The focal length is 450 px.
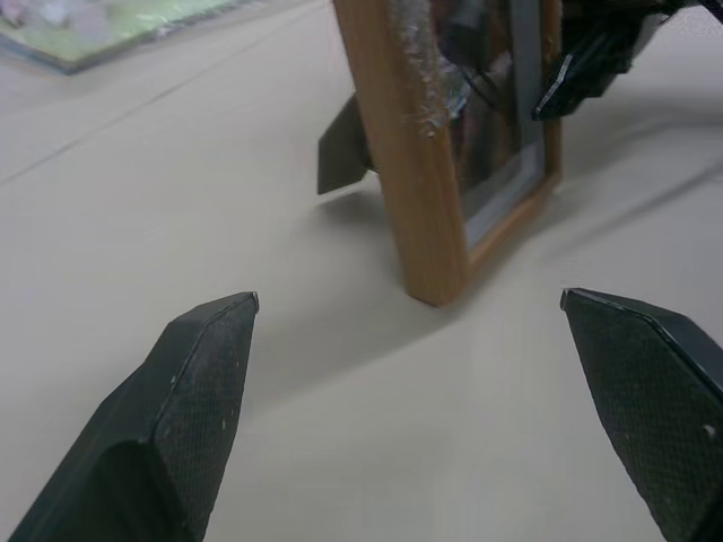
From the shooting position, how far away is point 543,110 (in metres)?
0.198

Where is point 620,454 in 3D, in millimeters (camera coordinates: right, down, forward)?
(48, 34, 82)

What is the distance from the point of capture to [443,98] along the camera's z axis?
148 millimetres

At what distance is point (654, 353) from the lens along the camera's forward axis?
7.3 cm

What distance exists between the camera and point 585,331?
9.2 cm

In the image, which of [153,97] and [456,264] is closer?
[456,264]

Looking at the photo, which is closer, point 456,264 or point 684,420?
point 684,420

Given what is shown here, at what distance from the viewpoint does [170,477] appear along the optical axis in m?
0.060

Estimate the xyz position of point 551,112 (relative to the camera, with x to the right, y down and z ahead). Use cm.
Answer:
(8.6, -7.3, 20.1)

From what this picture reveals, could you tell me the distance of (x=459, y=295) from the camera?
0.197m

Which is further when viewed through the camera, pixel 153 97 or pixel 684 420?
pixel 153 97

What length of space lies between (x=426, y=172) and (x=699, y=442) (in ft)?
0.357

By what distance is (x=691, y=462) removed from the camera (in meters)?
0.065

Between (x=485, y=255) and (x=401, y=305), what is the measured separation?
42mm

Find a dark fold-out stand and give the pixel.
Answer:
(341,148)

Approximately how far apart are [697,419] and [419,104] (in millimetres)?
110

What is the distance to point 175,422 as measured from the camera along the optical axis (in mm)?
62
